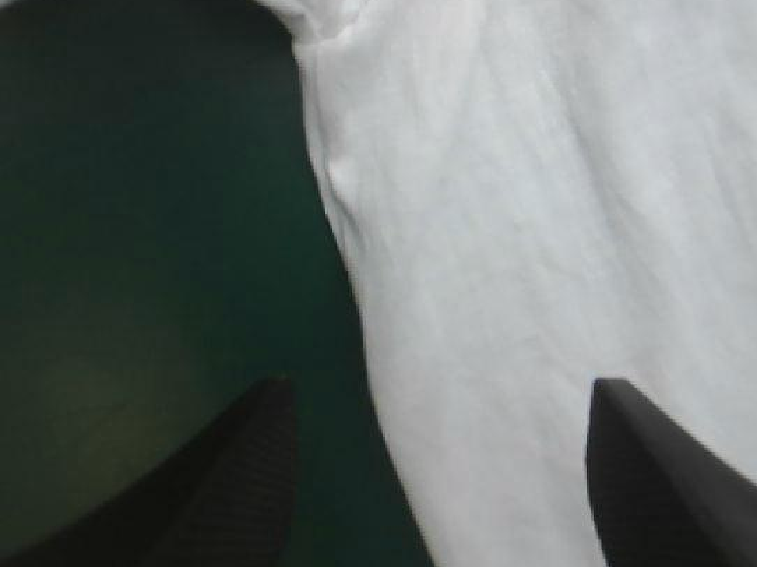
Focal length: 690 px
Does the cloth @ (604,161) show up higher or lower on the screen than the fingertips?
Higher.
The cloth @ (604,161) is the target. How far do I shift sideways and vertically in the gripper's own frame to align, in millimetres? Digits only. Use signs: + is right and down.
42, -28
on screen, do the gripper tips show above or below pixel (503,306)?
Below.
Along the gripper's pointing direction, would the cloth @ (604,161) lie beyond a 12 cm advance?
No.
